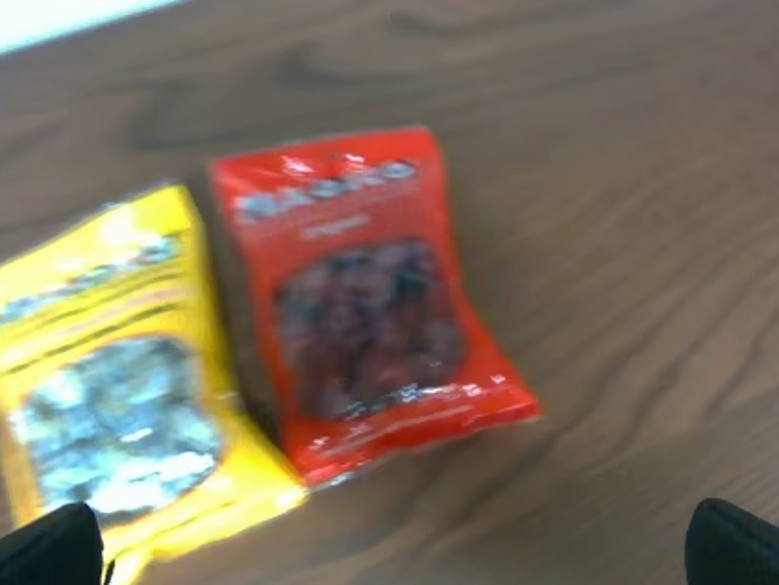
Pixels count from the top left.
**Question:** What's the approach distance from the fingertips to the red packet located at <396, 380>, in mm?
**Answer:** About 149 mm.

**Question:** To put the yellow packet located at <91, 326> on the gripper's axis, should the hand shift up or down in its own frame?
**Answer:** It's down.

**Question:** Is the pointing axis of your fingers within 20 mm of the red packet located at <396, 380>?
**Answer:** No

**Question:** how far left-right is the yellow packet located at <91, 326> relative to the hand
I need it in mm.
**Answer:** It comes to 128 mm to the left.

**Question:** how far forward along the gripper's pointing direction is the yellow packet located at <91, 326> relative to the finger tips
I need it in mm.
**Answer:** Close to 163 mm.

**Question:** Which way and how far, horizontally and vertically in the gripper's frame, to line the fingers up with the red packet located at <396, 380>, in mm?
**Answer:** It's 4 mm to the right and 53 mm down in the gripper's frame.

